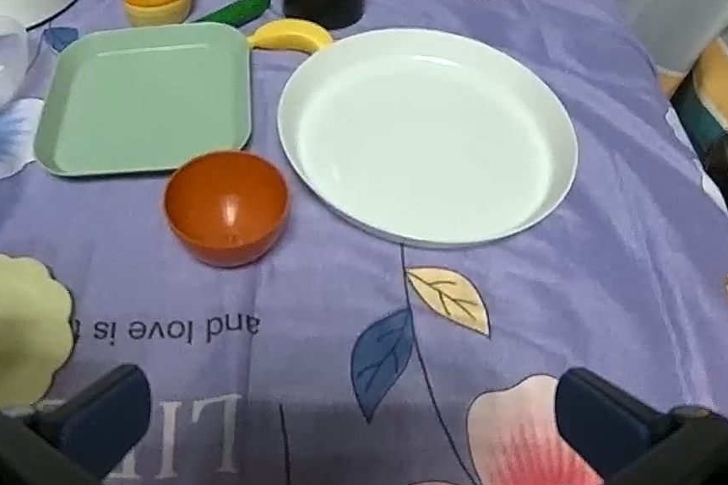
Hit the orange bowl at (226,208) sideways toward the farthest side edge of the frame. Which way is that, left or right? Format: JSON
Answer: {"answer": "right"}
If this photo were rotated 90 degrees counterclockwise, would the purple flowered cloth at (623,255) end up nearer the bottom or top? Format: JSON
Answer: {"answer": "top"}
